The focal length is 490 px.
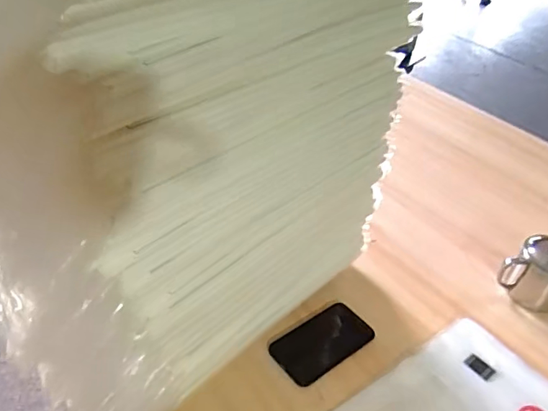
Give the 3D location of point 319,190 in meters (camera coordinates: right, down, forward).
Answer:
(0.050, -0.016, 0.540)

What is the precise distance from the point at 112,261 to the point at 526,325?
2.224 feet

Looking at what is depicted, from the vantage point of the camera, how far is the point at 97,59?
0.252 m

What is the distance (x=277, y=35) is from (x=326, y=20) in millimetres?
61

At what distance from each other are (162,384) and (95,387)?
0.106 m

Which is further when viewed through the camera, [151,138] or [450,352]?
[450,352]

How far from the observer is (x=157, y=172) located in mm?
334

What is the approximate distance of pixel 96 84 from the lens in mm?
247

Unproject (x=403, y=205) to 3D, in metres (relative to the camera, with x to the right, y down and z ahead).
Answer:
(0.251, 0.001, 0.964)

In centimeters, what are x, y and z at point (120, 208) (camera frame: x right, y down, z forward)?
(-10.5, 0.2, 32.6)

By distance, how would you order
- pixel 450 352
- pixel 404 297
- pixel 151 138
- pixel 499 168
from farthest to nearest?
pixel 499 168 → pixel 404 297 → pixel 450 352 → pixel 151 138

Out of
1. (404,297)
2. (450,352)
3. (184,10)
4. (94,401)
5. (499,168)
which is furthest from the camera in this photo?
(499,168)

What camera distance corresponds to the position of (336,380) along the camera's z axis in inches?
25.48

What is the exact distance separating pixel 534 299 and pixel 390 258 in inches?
8.87

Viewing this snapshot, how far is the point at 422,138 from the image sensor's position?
1.103 meters

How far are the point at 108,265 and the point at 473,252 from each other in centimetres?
74.1

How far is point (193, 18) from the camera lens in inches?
11.19

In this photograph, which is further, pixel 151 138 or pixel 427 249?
pixel 427 249

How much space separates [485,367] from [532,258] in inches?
7.71

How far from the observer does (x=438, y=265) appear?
0.856m

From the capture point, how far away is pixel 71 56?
9.46 inches

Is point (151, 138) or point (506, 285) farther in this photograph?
point (506, 285)

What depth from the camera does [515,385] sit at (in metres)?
0.673
